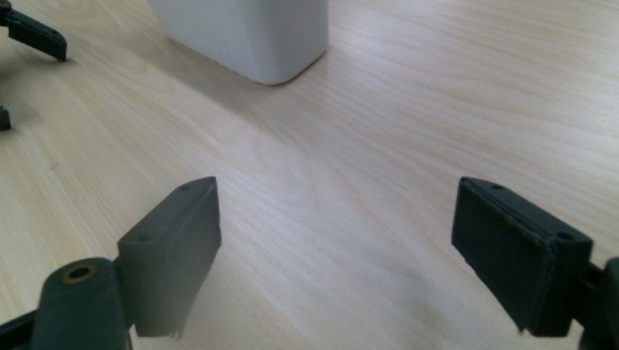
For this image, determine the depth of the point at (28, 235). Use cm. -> 17.3cm
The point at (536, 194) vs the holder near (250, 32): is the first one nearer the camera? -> Yes
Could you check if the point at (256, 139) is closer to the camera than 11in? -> Yes
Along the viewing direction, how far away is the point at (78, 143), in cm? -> 21.0cm
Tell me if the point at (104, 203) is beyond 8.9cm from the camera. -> Yes
